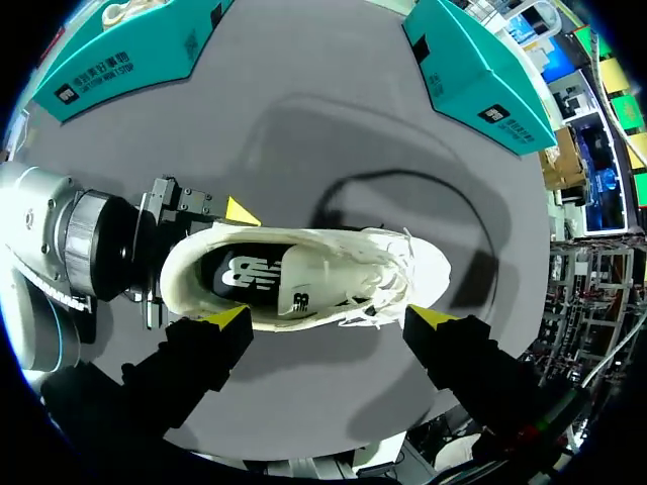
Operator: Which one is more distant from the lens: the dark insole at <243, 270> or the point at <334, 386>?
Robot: point at <334, 386>
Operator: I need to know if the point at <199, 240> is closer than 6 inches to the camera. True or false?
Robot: true
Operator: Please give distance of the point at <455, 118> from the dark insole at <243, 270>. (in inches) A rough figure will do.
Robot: 17
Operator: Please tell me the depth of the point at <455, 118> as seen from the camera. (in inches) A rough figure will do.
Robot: 12
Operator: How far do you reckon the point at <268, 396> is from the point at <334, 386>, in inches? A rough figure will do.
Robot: 4
